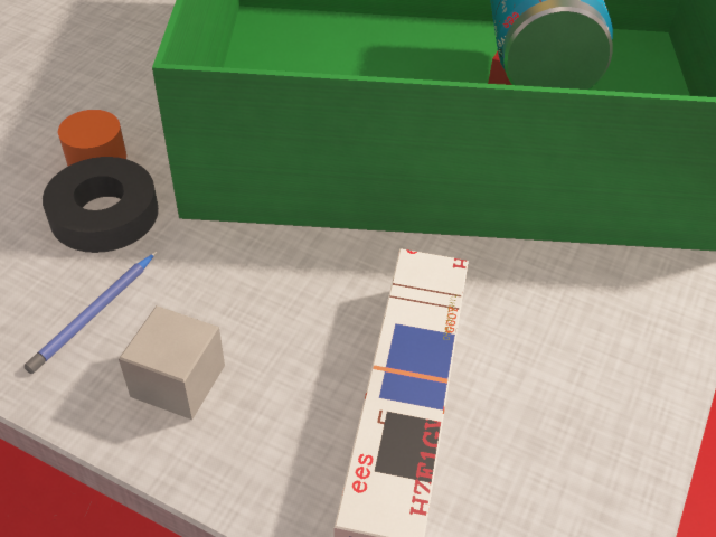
distance camera to the block near (172, 361): 0.44 metres
the jar near (553, 41) depth: 0.52 metres
the jar near (553, 41) → the pen near (86, 316) length: 0.33 metres
nearer item, the spot at pixel (262, 62) vs the spot at pixel (591, 22): the spot at pixel (591, 22)
